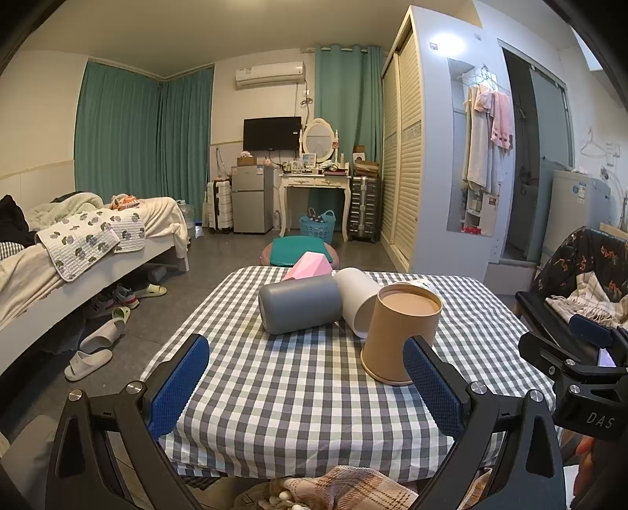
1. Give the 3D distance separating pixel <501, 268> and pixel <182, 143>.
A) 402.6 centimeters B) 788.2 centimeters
A
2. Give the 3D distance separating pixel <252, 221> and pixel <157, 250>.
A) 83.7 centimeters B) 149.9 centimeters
B
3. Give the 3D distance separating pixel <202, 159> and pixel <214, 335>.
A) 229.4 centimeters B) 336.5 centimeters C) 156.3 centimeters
B
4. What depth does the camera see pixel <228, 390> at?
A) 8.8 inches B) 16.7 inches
A
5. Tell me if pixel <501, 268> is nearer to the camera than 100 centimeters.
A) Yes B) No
B
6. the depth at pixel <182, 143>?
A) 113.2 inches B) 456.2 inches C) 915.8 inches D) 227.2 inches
A
